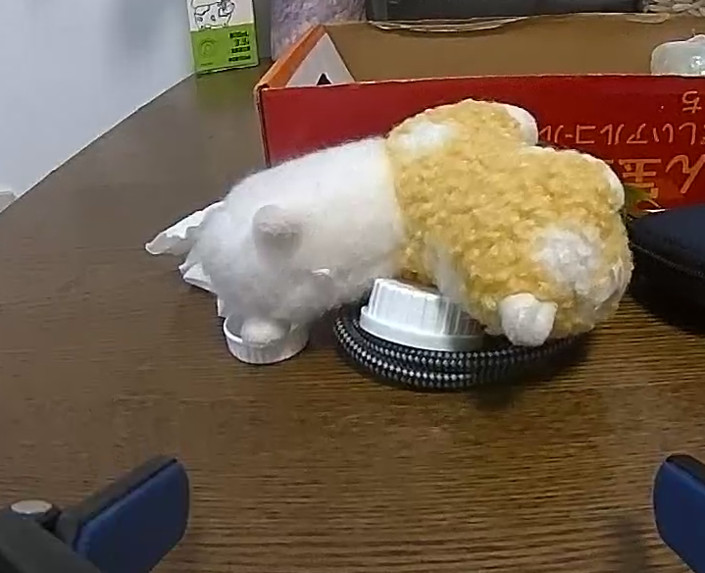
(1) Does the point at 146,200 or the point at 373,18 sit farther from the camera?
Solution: The point at 373,18
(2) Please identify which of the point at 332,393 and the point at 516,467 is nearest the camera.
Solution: The point at 516,467
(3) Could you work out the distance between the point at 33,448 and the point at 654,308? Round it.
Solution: About 23 cm
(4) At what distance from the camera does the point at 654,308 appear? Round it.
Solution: About 26 cm
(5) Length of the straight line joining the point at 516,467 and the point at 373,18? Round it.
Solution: About 67 cm
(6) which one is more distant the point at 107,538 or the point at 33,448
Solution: The point at 33,448
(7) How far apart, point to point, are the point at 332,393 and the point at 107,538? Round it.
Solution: About 13 cm
